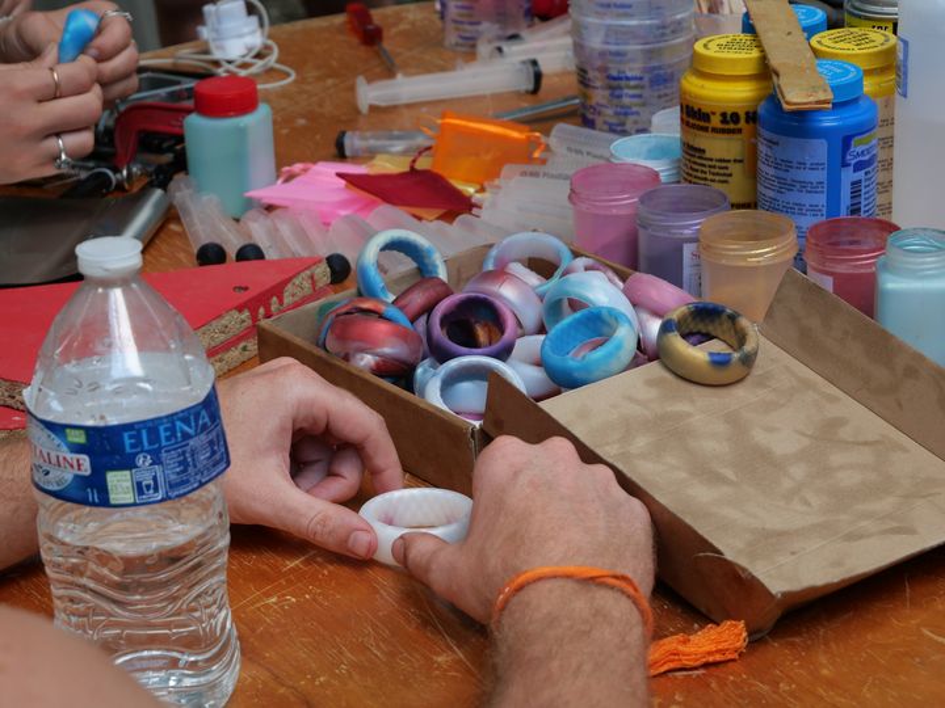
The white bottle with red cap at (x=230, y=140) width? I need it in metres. 0.064 m.
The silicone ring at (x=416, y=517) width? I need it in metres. 0.056 m.
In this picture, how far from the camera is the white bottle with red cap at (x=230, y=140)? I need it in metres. 1.507 m.
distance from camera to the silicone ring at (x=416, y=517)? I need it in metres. 1.092 m.
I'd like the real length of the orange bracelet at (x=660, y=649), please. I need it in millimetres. 115 mm.
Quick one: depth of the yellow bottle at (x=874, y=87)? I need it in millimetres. 1248 mm.
